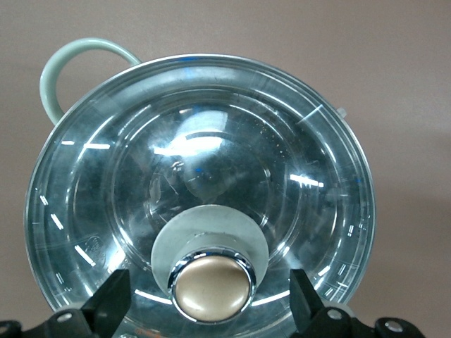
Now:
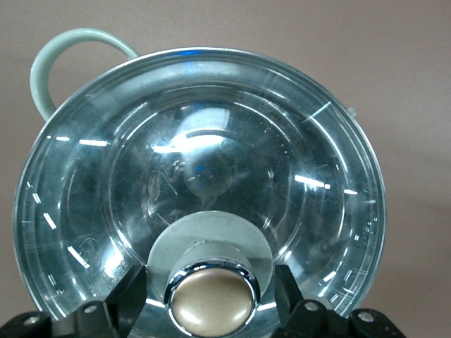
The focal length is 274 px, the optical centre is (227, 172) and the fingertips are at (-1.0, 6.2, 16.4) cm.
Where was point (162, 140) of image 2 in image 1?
[164, 140]
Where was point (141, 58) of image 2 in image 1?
[142, 65]
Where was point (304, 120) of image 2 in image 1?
[298, 121]
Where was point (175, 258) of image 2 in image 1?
[177, 249]
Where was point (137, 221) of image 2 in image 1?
[139, 220]
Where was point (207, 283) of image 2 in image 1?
[207, 270]
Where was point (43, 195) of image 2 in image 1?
[50, 197]
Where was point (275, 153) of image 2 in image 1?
[271, 153]
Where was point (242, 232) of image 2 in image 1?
[239, 224]
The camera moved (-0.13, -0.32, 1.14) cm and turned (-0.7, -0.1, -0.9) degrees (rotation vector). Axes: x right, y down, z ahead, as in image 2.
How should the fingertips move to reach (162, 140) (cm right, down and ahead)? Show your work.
In image 1: (164, 140)
Lens distortion: small
Corrected for the turn = (164, 140) rotated by (0.7, 0.1, 0.9) degrees = (165, 136)
Parallax in y = 136 - 140 = -4 px, too small to triangulate
Depth ≈ 19.2 cm
Right of the camera = (x - centre x) × depth / focal length = (162 - 227) × 19.2 / 274 = -4.6 cm
Down from the camera = (y - centre y) × depth / focal length = (140 - 172) × 19.2 / 274 = -2.2 cm
From the fingertips = (right, down, depth) - fingertips = (-4.6, -2.2, 19.2) - (-1.0, 6.2, 16.4) = (-3.6, -8.4, 2.8) cm
Would closing now pinch that exact spot? no
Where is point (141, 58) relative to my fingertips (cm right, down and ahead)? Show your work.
In image 1: (142, 65)
Lens distortion: small
Corrected for the turn = (142, 65) rotated by (0.7, 0.1, 0.9) degrees = (144, 60)
Parallax in x = 144 - 141 = 3 px, too small to triangulate
Depth ≈ 14.8 cm
Right of the camera = (x - centre x) × depth / focal length = (141 - 227) × 14.8 / 274 = -4.6 cm
Down from the camera = (y - centre y) × depth / focal length = (58 - 172) × 14.8 / 274 = -6.2 cm
From the fingertips = (right, down, depth) - fingertips = (-4.6, -6.2, 14.8) - (-1.0, 6.2, 16.4) = (-3.6, -12.4, -1.6) cm
Would closing now pinch that exact spot? no
